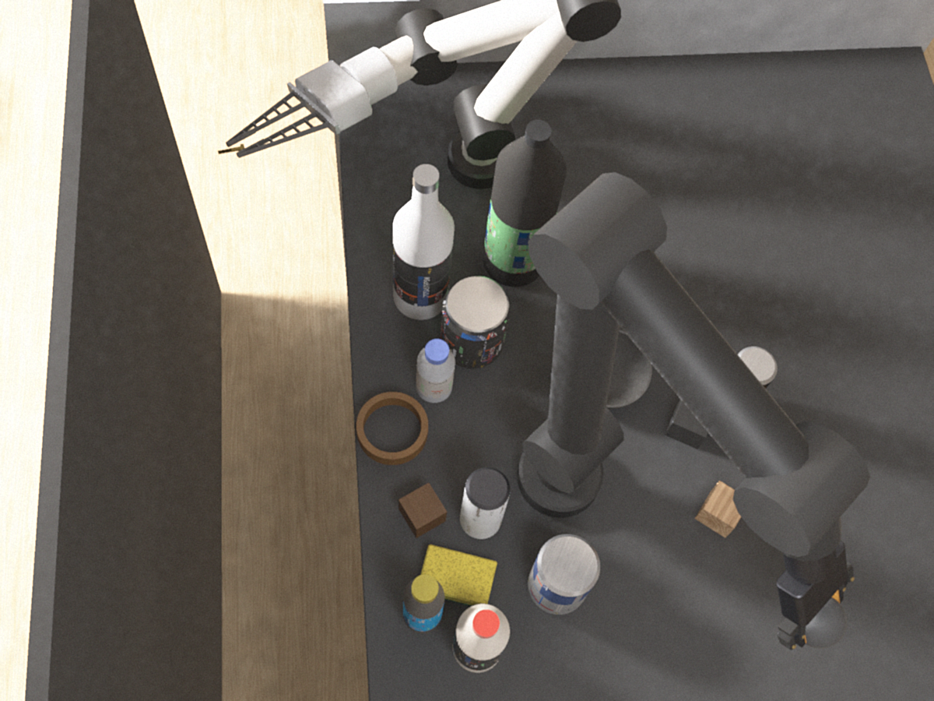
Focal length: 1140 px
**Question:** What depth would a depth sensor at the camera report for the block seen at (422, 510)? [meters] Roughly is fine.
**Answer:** That's 1.4 m.

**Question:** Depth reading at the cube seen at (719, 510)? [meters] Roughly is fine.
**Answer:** It's about 1.4 m away.

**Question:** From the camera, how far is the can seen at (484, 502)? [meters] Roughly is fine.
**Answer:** The can seen at (484, 502) sits about 1.3 m away.

